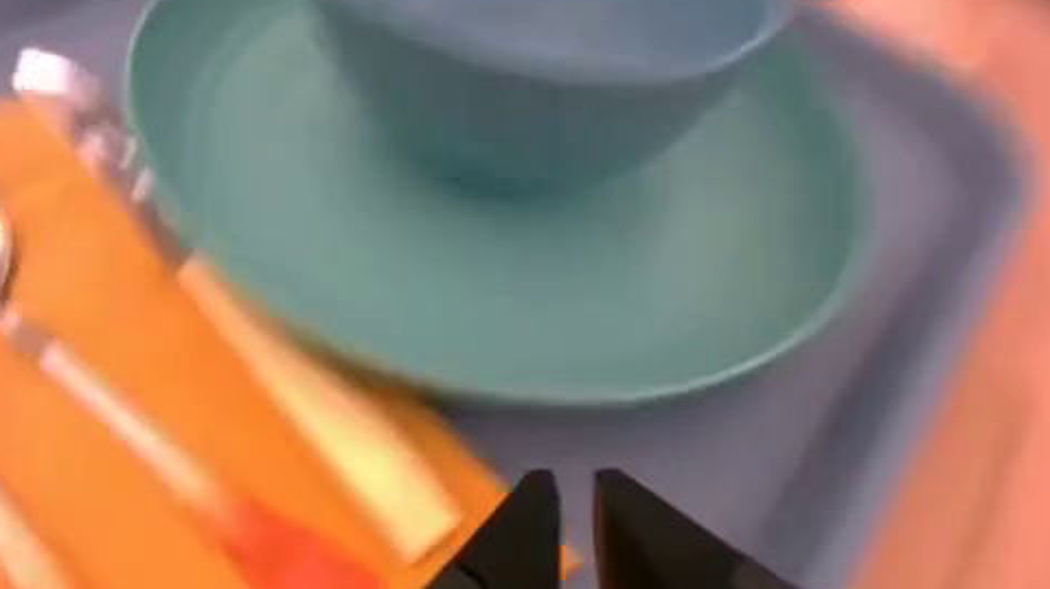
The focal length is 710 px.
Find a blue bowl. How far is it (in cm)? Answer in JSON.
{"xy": [535, 73], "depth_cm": 17.9}
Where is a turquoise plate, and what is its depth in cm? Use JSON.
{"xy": [619, 294], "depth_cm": 23.9}
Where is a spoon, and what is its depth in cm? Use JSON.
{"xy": [395, 484], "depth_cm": 18.5}
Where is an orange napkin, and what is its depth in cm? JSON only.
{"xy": [93, 287], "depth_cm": 20.2}
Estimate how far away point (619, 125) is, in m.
0.199
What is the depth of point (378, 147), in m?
0.257
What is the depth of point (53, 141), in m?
0.225
